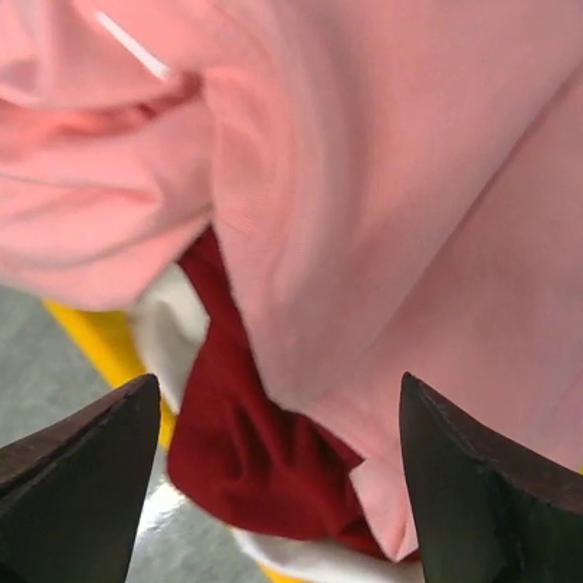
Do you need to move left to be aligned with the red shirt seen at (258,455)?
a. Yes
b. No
a
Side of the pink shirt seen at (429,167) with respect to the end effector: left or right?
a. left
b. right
b
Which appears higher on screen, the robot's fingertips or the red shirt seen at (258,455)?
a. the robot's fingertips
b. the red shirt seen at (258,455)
a
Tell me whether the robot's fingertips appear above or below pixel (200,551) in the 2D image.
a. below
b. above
b
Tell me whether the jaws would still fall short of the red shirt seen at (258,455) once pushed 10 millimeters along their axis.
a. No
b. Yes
b
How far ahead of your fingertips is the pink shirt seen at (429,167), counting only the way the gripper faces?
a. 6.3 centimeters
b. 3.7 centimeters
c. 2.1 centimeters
a
